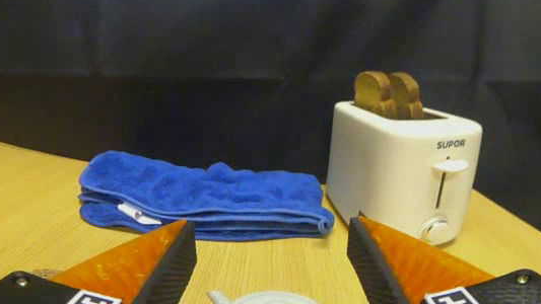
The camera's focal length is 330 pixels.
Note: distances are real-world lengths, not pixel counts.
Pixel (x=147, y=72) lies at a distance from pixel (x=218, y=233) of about 0.30 m.
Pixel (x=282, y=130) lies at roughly 0.53 m from the camera.
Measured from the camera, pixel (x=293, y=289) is 0.29 m away.
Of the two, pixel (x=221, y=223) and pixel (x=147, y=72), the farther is pixel (x=147, y=72).
